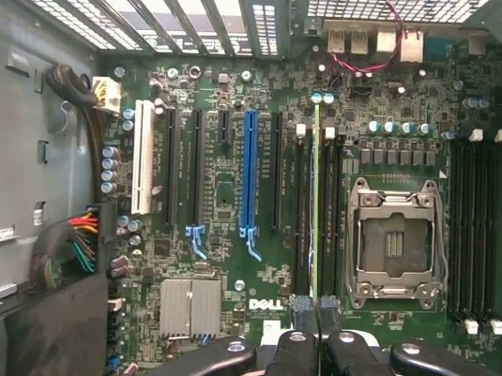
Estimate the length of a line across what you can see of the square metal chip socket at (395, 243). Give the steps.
Actual size ≈ 8.5 cm
Opposite edges: (394, 298), (396, 191)
Size in the image = √((396 − 394)² + (298 − 191)²) = 107 px
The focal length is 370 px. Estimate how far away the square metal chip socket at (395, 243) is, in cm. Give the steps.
Depth = focal length × actual size / size in the image = 370 × 8.5 / 107 = 29.4 cm
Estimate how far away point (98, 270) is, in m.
0.266
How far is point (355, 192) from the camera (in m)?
0.297
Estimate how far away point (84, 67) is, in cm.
27.7
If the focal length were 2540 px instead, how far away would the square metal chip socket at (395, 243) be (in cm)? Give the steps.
Depth = focal length × actual size / size in the image = 2540 × 8.5 / 107 = 201.8 cm
